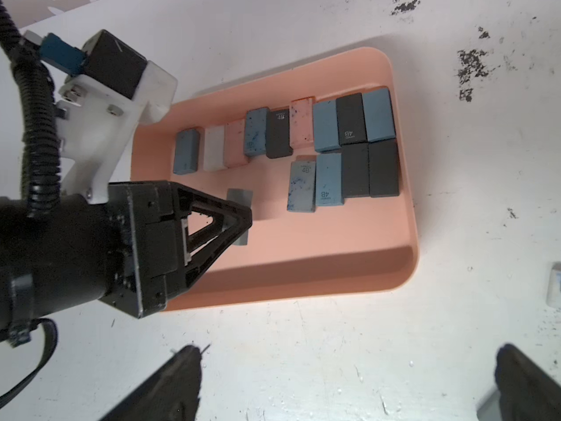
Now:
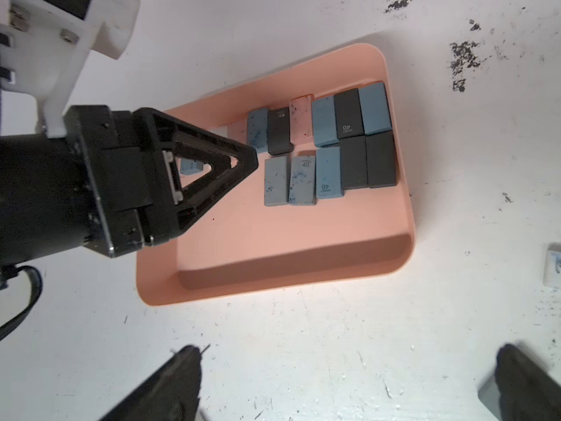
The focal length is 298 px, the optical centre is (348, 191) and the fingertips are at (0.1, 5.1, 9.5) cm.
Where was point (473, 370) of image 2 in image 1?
[473, 389]
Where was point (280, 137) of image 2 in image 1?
[278, 140]
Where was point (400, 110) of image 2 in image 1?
[405, 118]
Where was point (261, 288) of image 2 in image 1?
[257, 299]
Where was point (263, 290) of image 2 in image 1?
[259, 300]
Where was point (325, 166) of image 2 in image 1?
[325, 172]
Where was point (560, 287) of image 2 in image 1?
out of view
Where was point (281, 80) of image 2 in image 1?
[282, 81]
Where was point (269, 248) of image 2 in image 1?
[266, 255]
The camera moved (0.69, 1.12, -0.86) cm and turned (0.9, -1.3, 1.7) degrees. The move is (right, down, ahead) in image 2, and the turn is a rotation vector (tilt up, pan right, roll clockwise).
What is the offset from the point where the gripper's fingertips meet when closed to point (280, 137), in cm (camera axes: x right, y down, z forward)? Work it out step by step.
In image 1: (278, 140)
Lens distortion: small
Without the rotation = (278, 140) rotated by (-0.9, 1.3, -1.7) degrees = (284, 147)
Shift in y = 147 - 137 = 10 px
Pixels from centre = 147 - 191 = -44 px
Depth = (focal length * move down - pixels from centre * move ahead) / shift = (298 * 1.12 - (-44) * (-0.86)) / 10 = (333.76 - 37.84) / 10 = 295.92 / 10 = 29.6 cm
Right of the camera ~ -6.8 cm
Down from the camera ~ -5.0 cm
Offset = (right, down, depth) - fingertips = (-6.8, -5.0, 29.6) - (0.1, 5.1, 9.5) = (-6.9, -10.1, 20.1) cm
Between the fingers? no
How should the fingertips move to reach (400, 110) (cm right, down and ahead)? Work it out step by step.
In image 1: (405, 118)
Lens distortion: small, but non-square pixels can throw off triangulation
Estimated depth ~ 28.3 cm
Right of the camera ~ 5.0 cm
Down from the camera ~ -7.2 cm
Offset = (right, down, depth) - fingertips = (5.0, -7.2, 28.3) - (0.1, 5.1, 9.5) = (4.9, -12.3, 18.8) cm
Between the fingers? no
